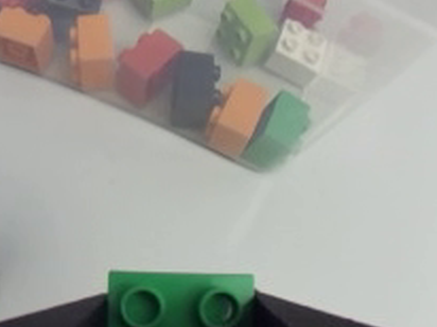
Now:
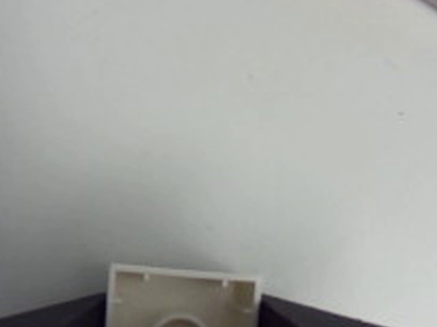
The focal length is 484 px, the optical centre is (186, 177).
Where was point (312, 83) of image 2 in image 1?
[65, 170]
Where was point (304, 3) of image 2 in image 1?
[65, 126]
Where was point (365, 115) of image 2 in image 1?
[94, 185]
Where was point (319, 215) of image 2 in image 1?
[65, 237]
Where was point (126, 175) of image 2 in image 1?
out of view
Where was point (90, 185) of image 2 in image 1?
out of view
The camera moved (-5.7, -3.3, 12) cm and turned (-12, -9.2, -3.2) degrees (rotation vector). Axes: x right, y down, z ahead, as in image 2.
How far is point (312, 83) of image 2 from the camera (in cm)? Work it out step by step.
In image 1: (65, 170)
Lens distortion: too large to triangulate
Depth by eye ~ 13.1 cm
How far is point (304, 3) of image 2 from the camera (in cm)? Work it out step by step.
In image 1: (65, 126)
Lens distortion: too large to triangulate
Depth by eye ~ 13.6 cm
